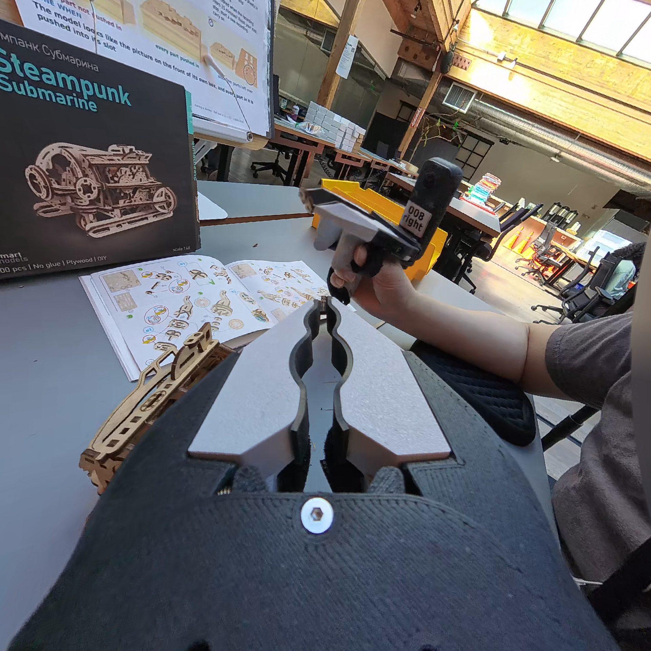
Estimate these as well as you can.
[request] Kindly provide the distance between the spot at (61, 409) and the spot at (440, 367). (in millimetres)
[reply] About 381 millimetres
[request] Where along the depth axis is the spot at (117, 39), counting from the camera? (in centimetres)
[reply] About 26.8 centimetres
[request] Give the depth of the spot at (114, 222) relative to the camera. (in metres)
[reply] About 0.272 metres
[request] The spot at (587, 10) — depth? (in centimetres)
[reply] About 466.8 centimetres
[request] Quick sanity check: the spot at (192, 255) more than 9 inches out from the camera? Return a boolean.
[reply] True
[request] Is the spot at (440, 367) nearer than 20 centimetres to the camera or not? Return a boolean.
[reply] False
